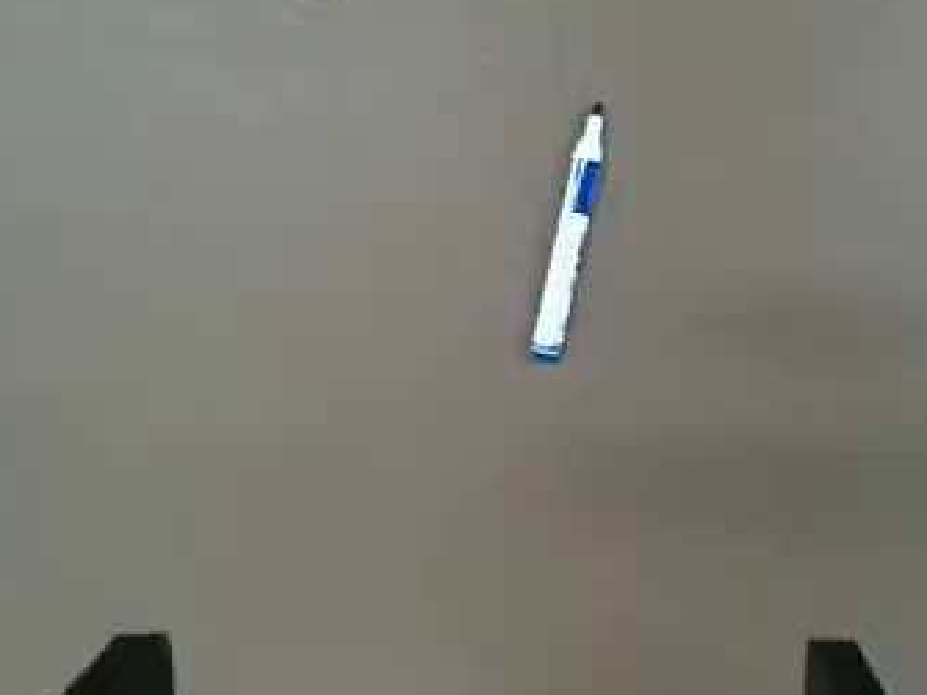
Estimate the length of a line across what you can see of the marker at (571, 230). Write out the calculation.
Actual size ≈ 13.7 cm
Opposite edges: (543, 362), (600, 102)
Apparent size = sqrt((600 - 543)^2 + (362 - 102)^2) = 266 px
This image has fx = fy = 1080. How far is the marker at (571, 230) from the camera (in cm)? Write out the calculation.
Distance from the camera = focal length * actual size / apparent size = 1080 * 13.7 / 266 = 55.6 cm
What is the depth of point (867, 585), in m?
0.589
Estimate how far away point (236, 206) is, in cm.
55.8
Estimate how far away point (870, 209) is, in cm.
56.5
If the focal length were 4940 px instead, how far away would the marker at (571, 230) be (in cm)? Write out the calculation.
Distance from the camera = focal length * actual size / apparent size = 4940 * 13.7 / 266 = 254.4 cm
